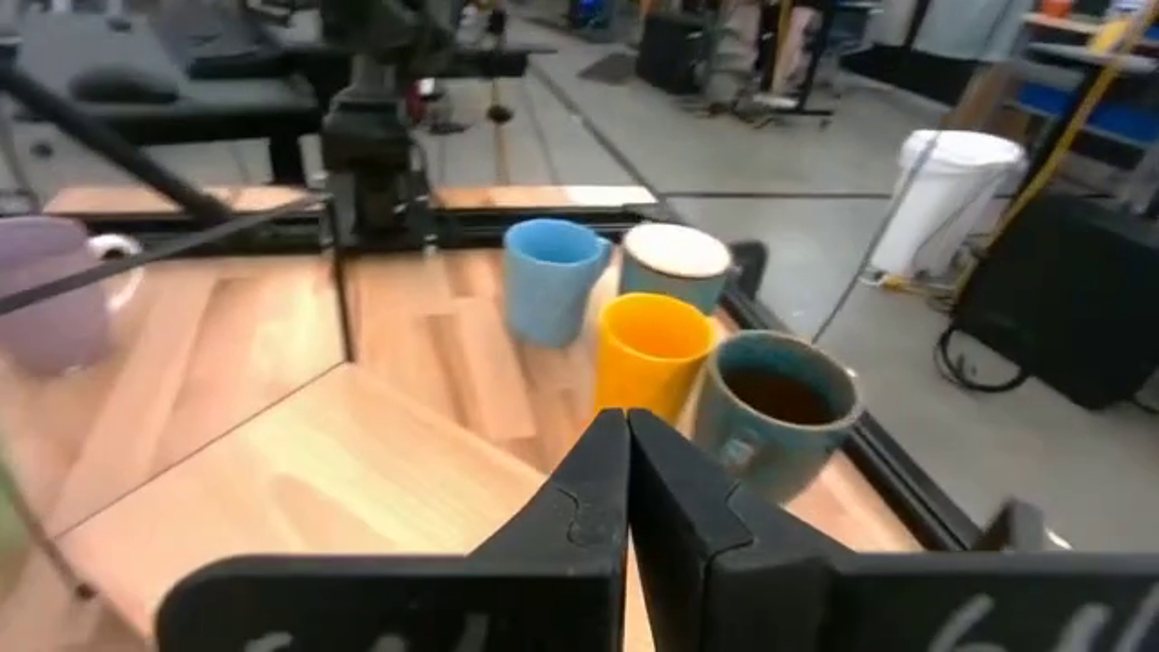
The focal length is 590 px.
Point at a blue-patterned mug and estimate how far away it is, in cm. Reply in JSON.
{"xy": [810, 399], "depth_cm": 42.2}
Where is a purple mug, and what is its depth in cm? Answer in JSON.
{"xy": [58, 332], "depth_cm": 44.1}
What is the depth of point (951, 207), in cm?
246.5
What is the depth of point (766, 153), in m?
3.92
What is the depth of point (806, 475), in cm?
38.9
